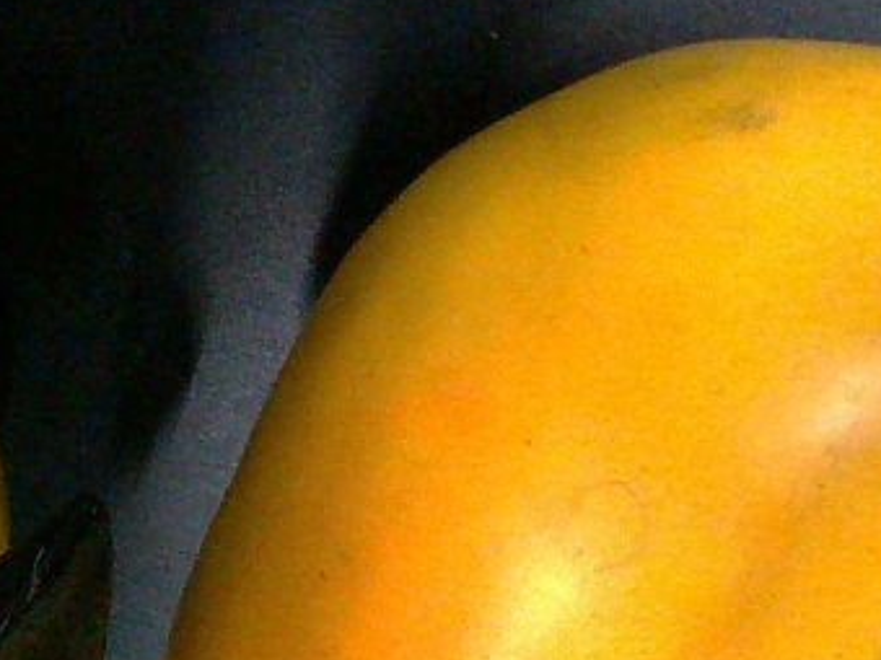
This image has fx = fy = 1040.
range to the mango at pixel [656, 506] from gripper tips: 34 mm
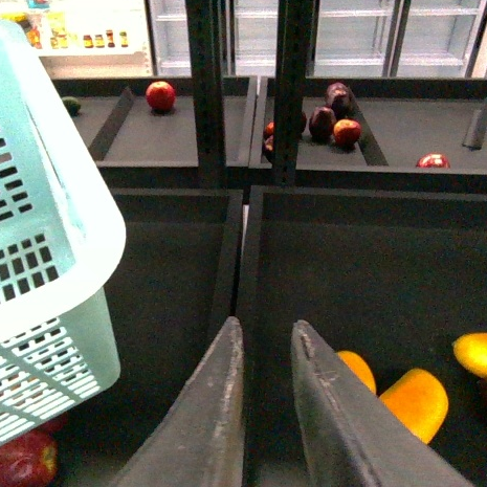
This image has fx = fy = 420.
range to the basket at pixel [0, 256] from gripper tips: 409 mm
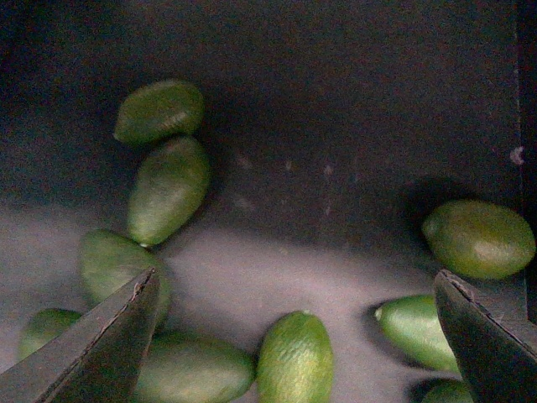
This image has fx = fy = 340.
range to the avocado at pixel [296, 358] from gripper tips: 156 mm
